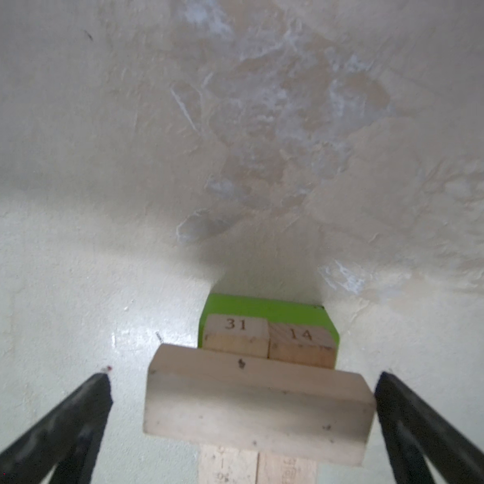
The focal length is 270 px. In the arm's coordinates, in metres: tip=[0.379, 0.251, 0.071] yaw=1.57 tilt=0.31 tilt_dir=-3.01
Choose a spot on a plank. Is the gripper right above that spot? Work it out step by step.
Plank: at (220, 399)
Spot straight below the gripper: (240, 394)
Offset right in the picture ≈ -0.007 m
Offset up in the picture ≈ 0.002 m
Picture right, in the arm's axes = (cos(yaw), sin(yaw)) = (cos(1.57), sin(1.57)) = (0.001, 1.000)
Picture up, in the arm's axes = (-sin(yaw), cos(yaw)) = (-1.000, 0.001)
Move = offset right · picture right + offset up · picture up = -0.007 · (0.001, 1.000) + 0.002 · (-1.000, 0.001) = (-0.002, -0.007) m
New position = tip + move = (0.379, 0.251) + (-0.002, -0.007) = (0.377, 0.244) m
Distance to move = √((-0.002)² + (-0.007)²) = 0.007 m
Lined up (within 0.02 m)? 0.007 < 0.02, so yes
